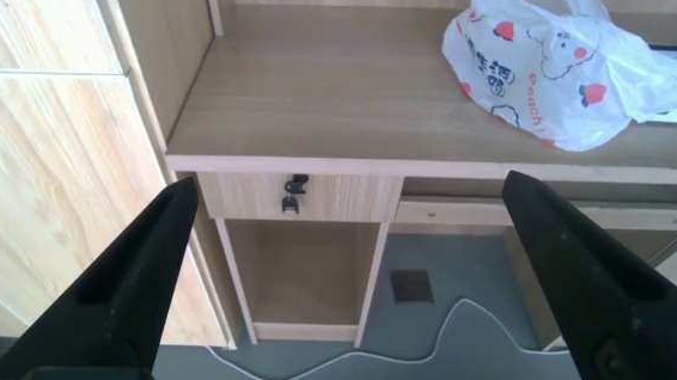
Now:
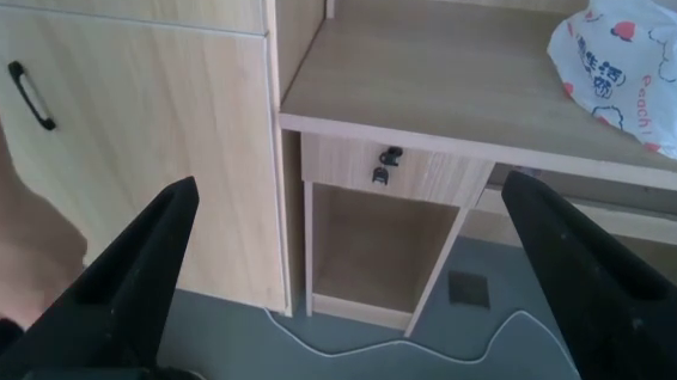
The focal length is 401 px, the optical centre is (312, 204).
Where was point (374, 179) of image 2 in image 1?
[285, 209]
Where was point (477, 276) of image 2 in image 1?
[417, 271]
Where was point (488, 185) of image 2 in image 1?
[403, 198]
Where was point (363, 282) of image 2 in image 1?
[304, 301]
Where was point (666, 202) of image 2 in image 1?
[570, 190]
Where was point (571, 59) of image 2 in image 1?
[464, 59]
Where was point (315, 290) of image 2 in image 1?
[255, 320]
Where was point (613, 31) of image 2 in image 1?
[495, 31]
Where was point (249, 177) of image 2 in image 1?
hidden
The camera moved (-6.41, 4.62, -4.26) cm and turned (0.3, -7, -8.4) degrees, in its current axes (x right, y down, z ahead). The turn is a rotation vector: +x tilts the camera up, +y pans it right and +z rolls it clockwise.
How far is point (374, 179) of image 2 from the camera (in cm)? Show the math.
Same point in image 1: (285, 209)
Lens distortion: small
With the camera's turn undone = (285, 209) rotated by (-0.3, 7, 8.4) degrees = (333, 211)
Parallax in x = 333 - 374 = -41 px
Pixels from centre = 333 - 312 = 21 px
Depth = (focal length * move right - pixels from centre * move ahead) / parallax = (401 * (-6.41) - 21 * (-4.26)) / (-41) = (-2570.41 - (-89.46)) / (-41) = -2480.95 / (-41) = 60.5 cm
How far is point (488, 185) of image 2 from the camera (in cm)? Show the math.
Same point in image 1: (403, 198)
Lens distortion: small
With the camera's turn undone = (403, 198) rotated by (-0.3, 7, 8.4) degrees = (456, 217)
Parallax in x = 456 - 488 = -32 px
Pixels from centre = 456 - 312 = 144 px
Depth = (focal length * move right - pixels from centre * move ahead) / parallax = (401 * (-6.41) - 144 * (-4.26)) / (-32) = (-2570.41 - (-613.44)) / (-32) = -1956.97 / (-32) = 61.2 cm
